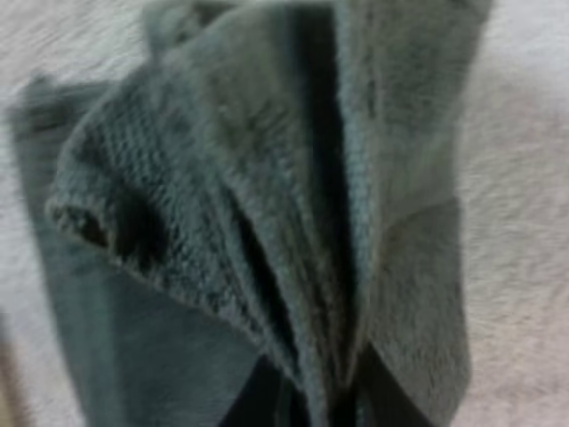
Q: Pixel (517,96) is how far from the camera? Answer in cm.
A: 18.2 cm
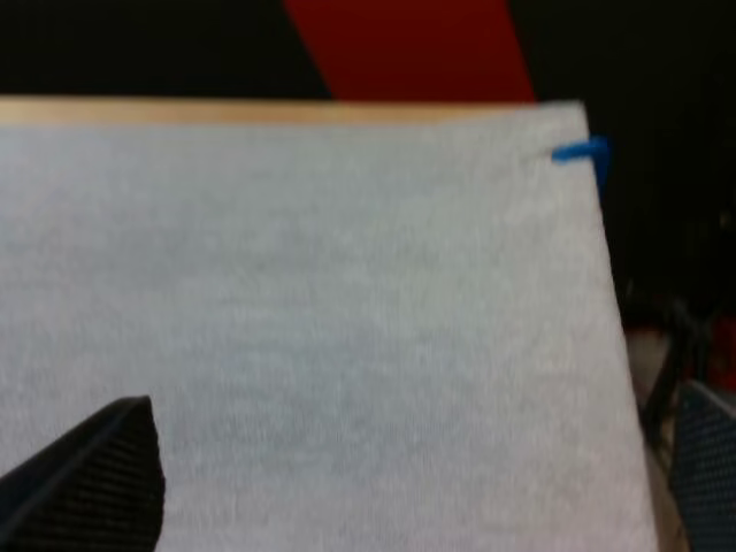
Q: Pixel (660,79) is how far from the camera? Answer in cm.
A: 91.4 cm
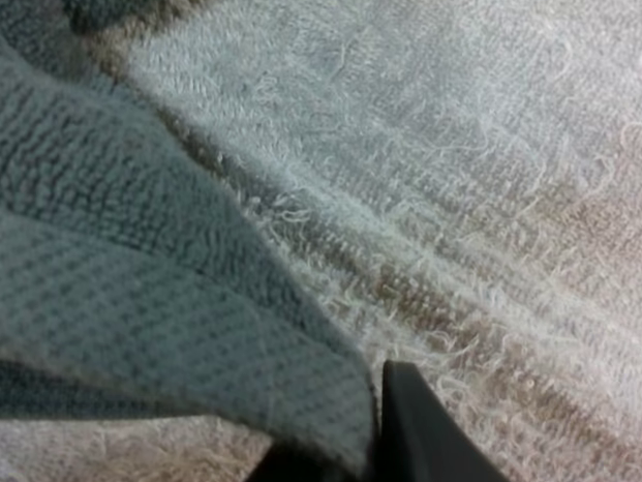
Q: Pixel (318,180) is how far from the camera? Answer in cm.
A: 18.0 cm
